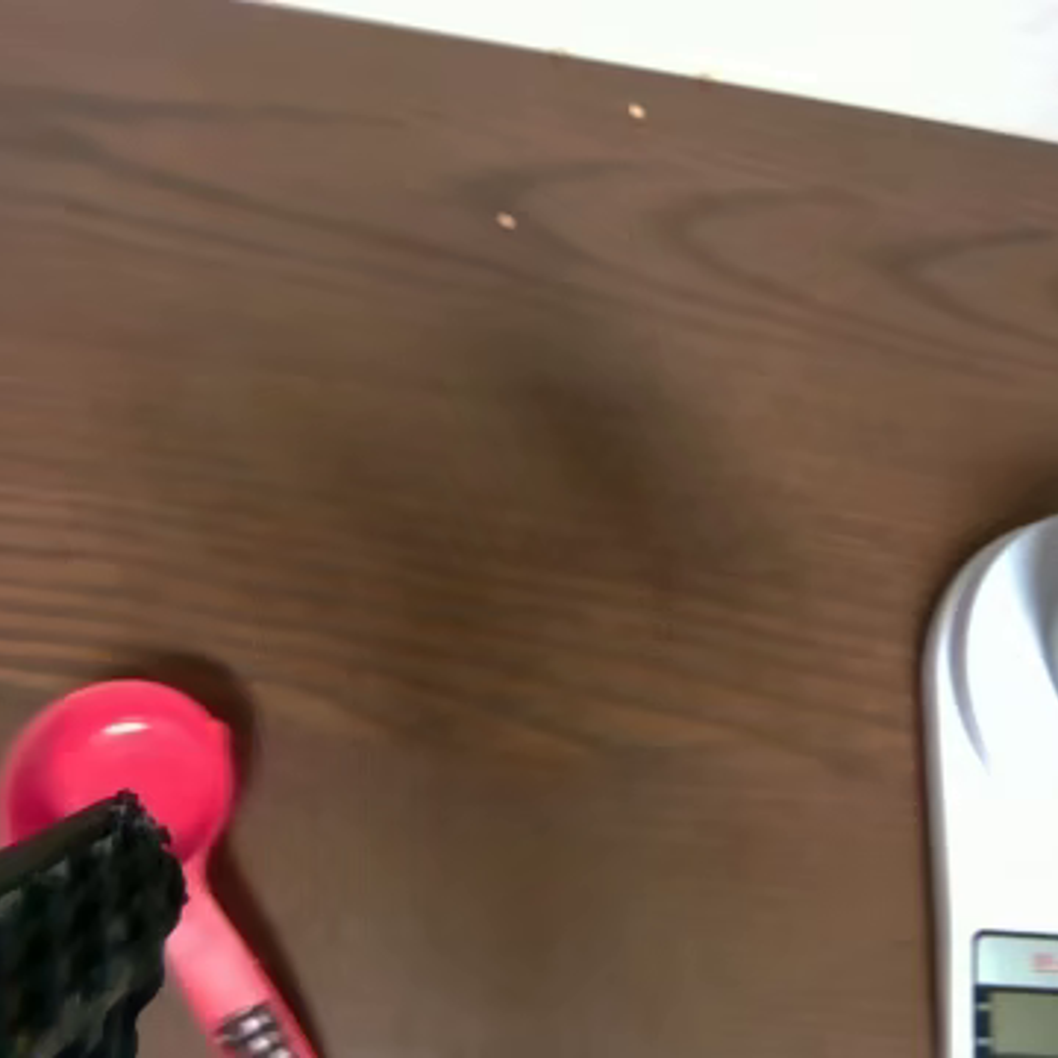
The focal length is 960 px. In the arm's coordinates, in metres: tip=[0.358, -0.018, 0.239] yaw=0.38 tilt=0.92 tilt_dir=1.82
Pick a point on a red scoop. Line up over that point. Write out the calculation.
Red scoop: at (121, 736)
Where the gripper would land: (505, 953)
Gap right in the picture ≈ -0.127 m
Gap up in the picture ≈ 0.062 m
Picture right, in the arm's axes = (cos(yaw), sin(yaw)) = (cos(0.38), sin(0.38)) = (0.929, 0.371)
Picture up, in the arm's axes = (-sin(yaw), cos(yaw)) = (-0.371, 0.929)
Move = gap right · picture right + gap up · picture up = -0.127 · (0.929, 0.371) + 0.062 · (-0.371, 0.929) = (-0.141, 0.010) m
Target = tip + move = (0.358, -0.018) + (-0.141, 0.010) = (0.217, -0.008) m
Distance to move = √((-0.141)² + 0.010²) = 0.141 m
Lined up before the move (within 0.02 m)? 0.141 ≥ 0.02, so no
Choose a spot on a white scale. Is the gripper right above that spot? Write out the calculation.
White scale: at (1024, 777)
Where the gripper would land: (505, 953)
Gap right in the picture ≈ 0.172 m
Gap up in the picture ≈ 0.056 m
Picture right, in the arm's axes = (cos(yaw), sin(yaw)) = (cos(0.38), sin(0.38)) = (0.929, 0.371)
Picture up, in the arm's axes = (-sin(yaw), cos(yaw)) = (-0.371, 0.929)
Move = gap right · picture right + gap up · picture up = 0.172 · (0.929, 0.371) + 0.056 · (-0.371, 0.929) = (0.139, 0.116) m
Target = tip + move = (0.358, -0.018) + (0.139, 0.116) = (0.497, 0.098) m
Distance to move = √(0.139² + 0.116²) = 0.181 m
Lined up (within 0.02 m)? 0.181 ≥ 0.02, so no
